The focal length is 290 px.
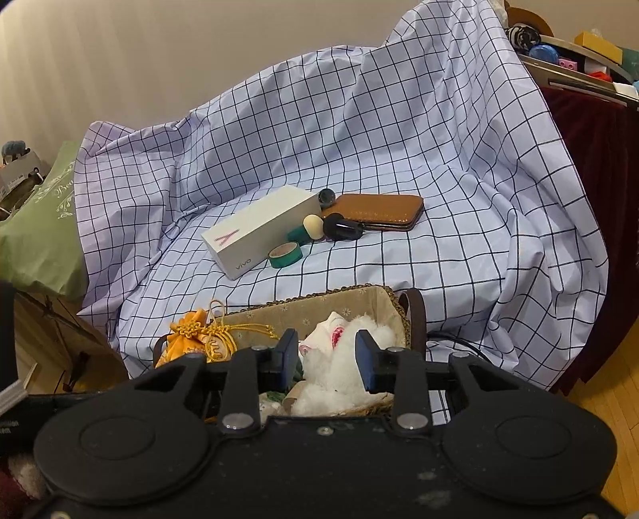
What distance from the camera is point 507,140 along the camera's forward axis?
1.046 ft

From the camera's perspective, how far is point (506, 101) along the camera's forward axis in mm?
309

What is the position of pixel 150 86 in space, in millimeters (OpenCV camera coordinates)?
(-448, -445, 561)

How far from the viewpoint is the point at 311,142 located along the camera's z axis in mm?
615

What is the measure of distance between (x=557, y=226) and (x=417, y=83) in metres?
0.39

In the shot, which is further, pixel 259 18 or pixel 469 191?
pixel 259 18

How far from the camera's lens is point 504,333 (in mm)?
311

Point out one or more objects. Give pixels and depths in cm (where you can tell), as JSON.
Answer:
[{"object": "basket", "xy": [360, 300], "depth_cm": 33.0}, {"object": "orange pouch", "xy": [192, 339], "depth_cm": 19.9}, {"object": "cluttered shelf", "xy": [579, 52]}, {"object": "white fluffy toy", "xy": [340, 367]}]

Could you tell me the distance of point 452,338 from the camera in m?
0.32

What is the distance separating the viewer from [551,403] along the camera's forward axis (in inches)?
2.01

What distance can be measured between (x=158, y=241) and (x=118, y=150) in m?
0.29

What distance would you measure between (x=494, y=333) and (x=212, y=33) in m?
0.80

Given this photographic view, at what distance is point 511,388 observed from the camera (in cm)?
6.6

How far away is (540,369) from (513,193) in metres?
0.24

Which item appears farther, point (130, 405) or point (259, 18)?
point (259, 18)

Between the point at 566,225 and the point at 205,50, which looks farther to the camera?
the point at 205,50

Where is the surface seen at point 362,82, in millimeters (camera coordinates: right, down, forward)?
(68, -355, 511)

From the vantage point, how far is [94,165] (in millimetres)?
524
